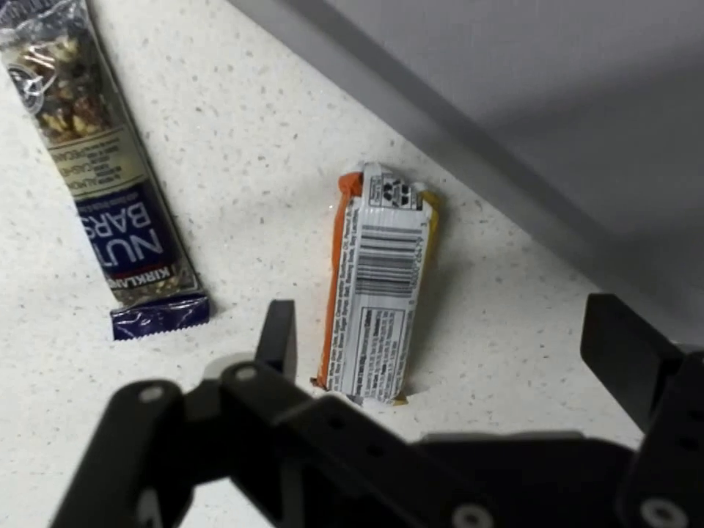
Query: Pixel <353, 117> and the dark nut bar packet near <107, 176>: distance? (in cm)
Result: approximately 10.4 cm
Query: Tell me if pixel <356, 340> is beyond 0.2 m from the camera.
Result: yes
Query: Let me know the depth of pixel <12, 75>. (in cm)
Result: approximately 20.0 cm
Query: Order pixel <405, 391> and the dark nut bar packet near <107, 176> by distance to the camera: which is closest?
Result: the dark nut bar packet near <107, 176>
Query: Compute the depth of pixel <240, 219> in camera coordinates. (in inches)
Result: approximately 9.6 in
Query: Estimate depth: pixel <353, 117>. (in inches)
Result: approximately 8.8 in
